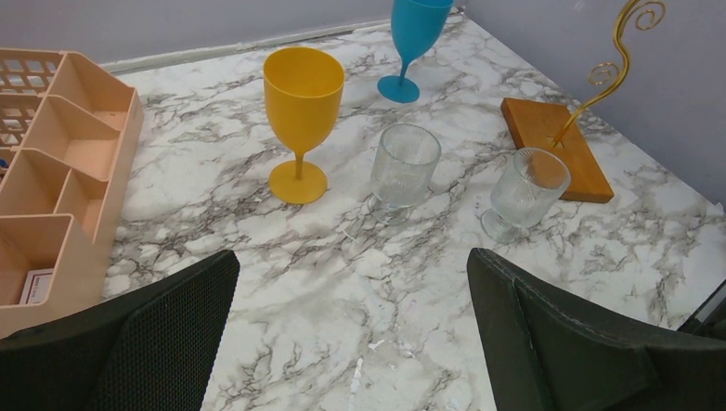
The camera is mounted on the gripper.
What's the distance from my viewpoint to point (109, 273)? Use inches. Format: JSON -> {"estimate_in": 16.1}
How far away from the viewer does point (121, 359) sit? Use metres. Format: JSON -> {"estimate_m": 0.080}
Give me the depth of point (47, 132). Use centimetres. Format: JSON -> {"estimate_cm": 42.2}
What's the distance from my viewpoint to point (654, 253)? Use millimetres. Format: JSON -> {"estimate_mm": 550}
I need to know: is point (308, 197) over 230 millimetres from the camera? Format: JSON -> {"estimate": true}
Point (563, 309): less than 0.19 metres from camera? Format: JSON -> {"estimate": true}
